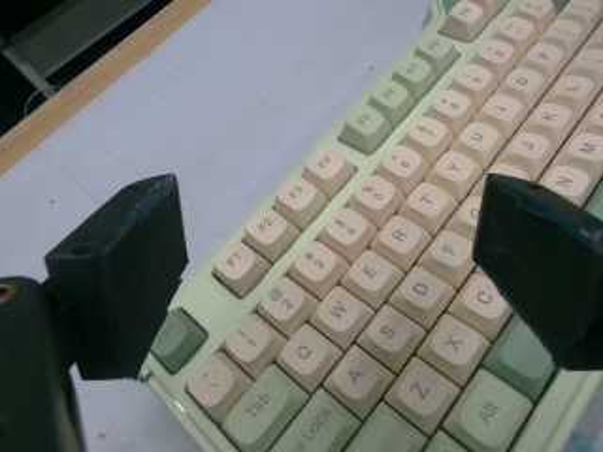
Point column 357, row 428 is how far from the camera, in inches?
5.1
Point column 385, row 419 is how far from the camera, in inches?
4.9
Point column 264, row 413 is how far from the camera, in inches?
5.3
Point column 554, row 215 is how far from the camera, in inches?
3.1
